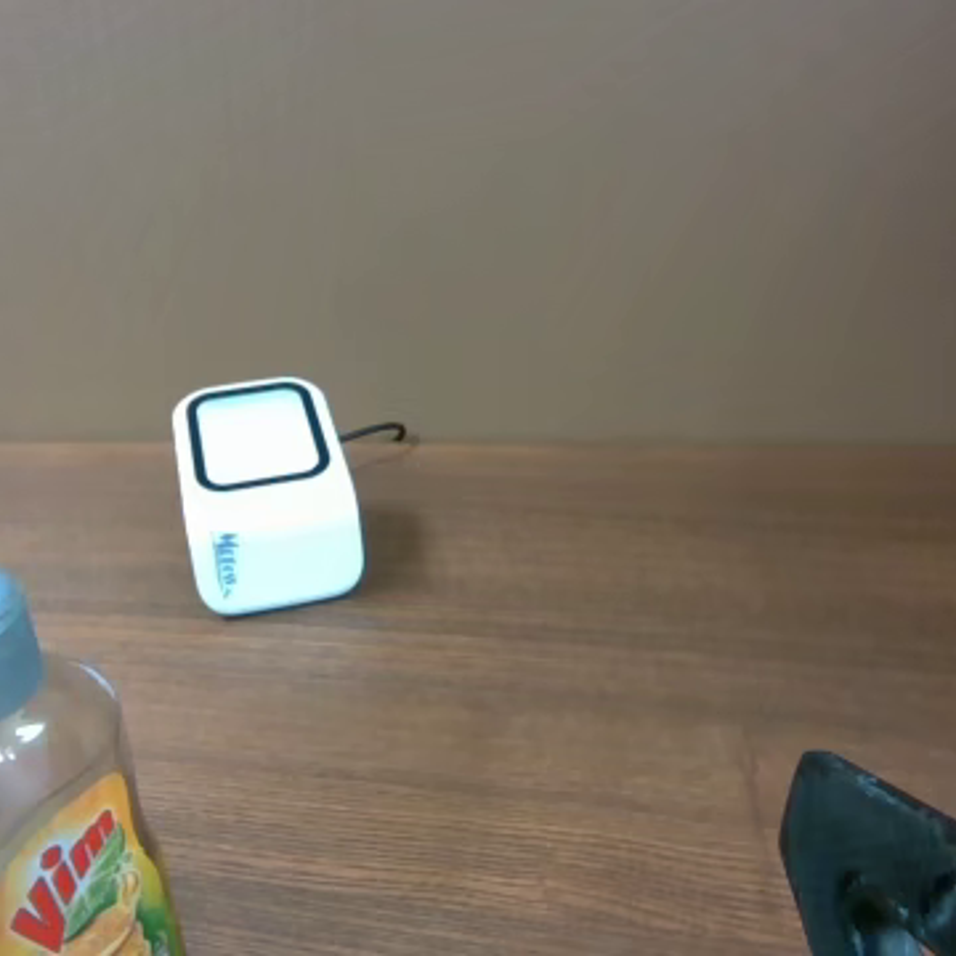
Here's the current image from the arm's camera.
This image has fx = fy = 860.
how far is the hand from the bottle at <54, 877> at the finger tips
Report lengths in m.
0.130
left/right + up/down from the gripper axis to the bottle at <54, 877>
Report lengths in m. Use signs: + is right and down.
(-0.070, 0.089)
